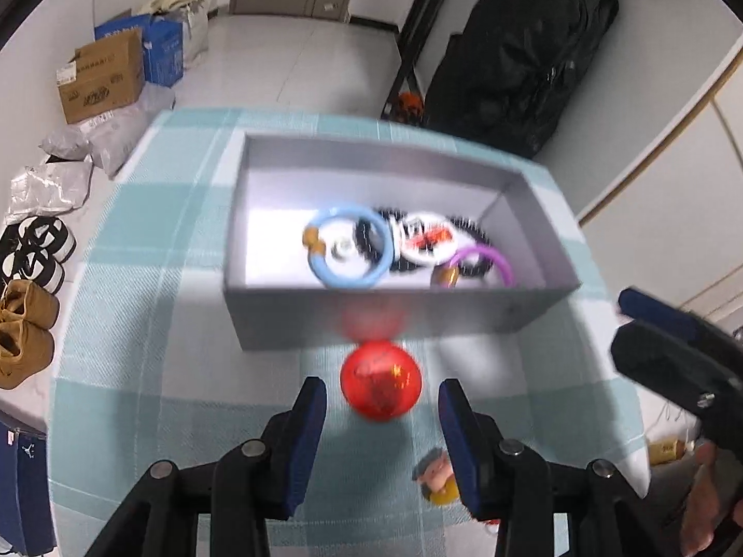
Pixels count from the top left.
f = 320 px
To fit around the red round badge located at 381,389, the fingers should spread 4.3cm.
Seen from the camera, of the black bag located at 516,55 and the red round badge located at 381,389 the further one is the black bag.
Relative to the camera, the grey open box located at 256,314 sits at a depth of 11.9cm.
Measured from the camera, the small figure keychain located at 438,480 is 13.5cm away.
The scene depth at the white badge located at 428,242 is 19.9cm.
